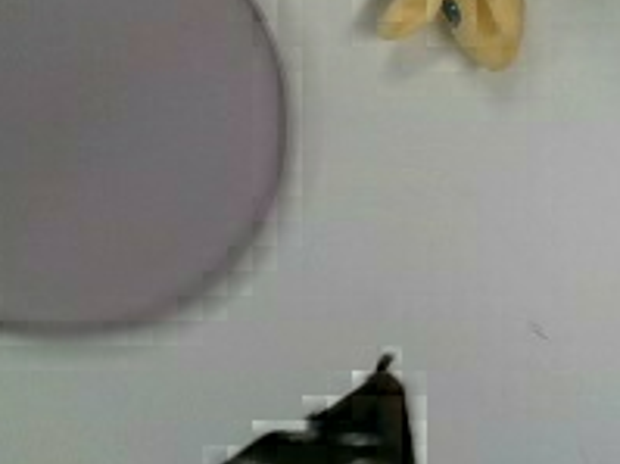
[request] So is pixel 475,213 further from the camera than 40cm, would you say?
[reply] Yes
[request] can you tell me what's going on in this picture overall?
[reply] a pale, mostly bare surface has three things on it, all partly cut off by the edges of the photo. there's a round purplish-grey disc at the upper left, a yellowish thing with a small dark spot at the top, and a dark, shiny, pointed thing at the bottom. the middle and right side are mostly empty.
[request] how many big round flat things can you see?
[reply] there's one, and it's cut off by the left side of the photo.
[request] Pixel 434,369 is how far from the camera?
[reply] 51.2cm
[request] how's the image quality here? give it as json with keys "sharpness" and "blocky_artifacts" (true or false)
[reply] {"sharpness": "soft", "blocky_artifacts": true}
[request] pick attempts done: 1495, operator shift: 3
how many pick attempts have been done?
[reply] 1495 pick attempts have been done.
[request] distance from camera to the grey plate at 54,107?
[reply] 46.9cm
